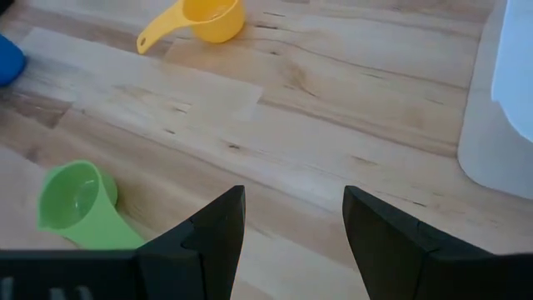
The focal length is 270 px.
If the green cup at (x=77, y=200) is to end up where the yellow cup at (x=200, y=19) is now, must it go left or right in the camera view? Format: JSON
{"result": "right"}
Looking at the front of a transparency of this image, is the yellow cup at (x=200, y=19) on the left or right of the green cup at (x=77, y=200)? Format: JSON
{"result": "right"}
